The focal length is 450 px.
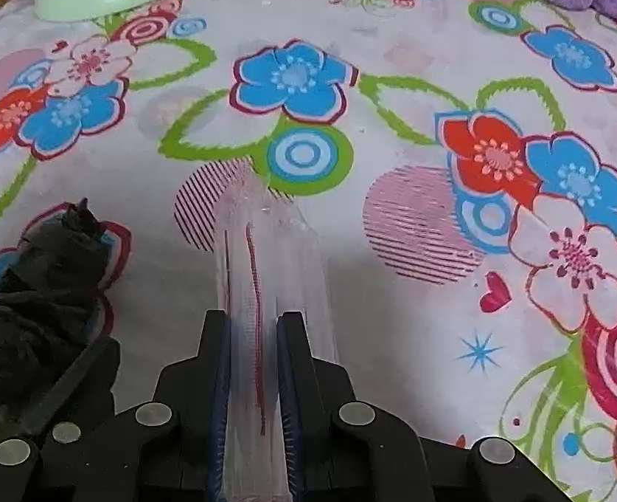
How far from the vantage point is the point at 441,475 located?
0.073 m

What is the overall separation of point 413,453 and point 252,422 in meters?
0.061

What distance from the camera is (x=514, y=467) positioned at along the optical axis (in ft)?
0.225

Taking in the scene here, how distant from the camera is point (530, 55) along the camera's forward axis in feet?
0.894

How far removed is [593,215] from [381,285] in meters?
0.121

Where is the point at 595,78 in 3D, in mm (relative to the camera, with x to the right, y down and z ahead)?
(211, -116, 262)

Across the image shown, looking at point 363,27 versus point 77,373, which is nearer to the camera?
point 77,373

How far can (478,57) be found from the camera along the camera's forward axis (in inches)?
10.50

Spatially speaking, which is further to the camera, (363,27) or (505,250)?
(363,27)

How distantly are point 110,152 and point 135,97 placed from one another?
0.047 metres

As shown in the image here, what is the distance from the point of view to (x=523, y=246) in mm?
187

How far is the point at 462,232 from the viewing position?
7.54 inches

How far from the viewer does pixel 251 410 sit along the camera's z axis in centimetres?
12.3

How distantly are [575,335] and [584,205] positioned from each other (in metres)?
0.074

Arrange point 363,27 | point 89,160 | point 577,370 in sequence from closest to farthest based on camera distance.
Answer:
point 577,370
point 89,160
point 363,27

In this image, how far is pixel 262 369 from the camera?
0.420ft

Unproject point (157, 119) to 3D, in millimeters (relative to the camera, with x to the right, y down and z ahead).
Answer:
(-83, -72, 233)

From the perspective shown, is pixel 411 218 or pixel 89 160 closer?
pixel 411 218

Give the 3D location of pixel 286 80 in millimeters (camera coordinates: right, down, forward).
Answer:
(-11, -98, 250)

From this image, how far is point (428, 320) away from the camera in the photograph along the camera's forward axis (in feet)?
0.557

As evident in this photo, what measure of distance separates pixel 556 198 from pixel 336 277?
12.1cm

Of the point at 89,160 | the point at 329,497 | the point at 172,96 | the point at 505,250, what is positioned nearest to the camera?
the point at 329,497
